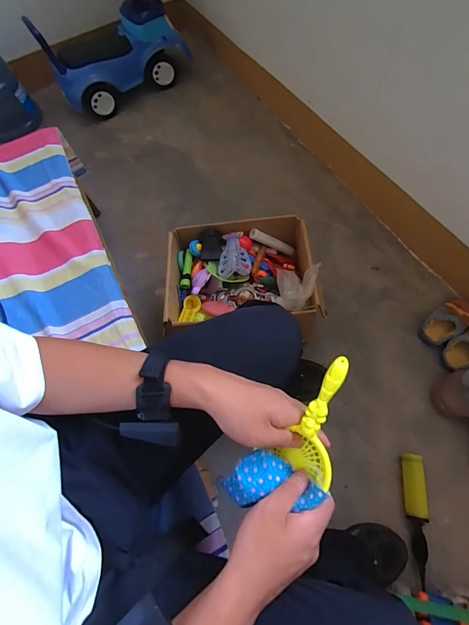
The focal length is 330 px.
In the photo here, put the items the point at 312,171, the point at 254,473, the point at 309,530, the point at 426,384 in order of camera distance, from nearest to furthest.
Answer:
1. the point at 309,530
2. the point at 254,473
3. the point at 426,384
4. the point at 312,171

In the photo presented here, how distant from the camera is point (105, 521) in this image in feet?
1.22

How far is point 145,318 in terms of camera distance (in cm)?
107.1

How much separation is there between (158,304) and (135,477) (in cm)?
67.0

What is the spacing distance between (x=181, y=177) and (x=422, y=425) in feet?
3.54

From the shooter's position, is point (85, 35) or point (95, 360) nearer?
point (95, 360)

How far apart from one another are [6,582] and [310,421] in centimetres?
28.7

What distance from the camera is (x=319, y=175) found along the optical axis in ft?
3.68

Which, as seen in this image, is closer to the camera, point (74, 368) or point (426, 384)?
point (74, 368)

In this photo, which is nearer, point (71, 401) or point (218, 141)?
point (71, 401)

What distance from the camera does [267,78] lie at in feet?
4.09

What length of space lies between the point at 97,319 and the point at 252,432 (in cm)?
43.7

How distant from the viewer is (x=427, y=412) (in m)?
0.82

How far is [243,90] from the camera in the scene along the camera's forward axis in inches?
51.38

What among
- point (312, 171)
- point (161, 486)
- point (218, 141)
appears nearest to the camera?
point (161, 486)

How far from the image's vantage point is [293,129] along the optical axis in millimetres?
1210

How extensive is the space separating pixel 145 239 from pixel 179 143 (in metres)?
0.53

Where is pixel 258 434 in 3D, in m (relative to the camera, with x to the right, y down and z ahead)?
(0.026, 0.125, 0.361)

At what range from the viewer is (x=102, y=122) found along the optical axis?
4.573 ft

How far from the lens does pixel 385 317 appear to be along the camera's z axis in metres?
0.94

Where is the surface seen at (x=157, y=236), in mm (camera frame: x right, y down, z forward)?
(-271, -276, 1142)

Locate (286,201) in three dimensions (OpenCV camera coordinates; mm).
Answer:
(182, -390, 1087)

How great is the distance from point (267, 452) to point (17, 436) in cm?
25.8
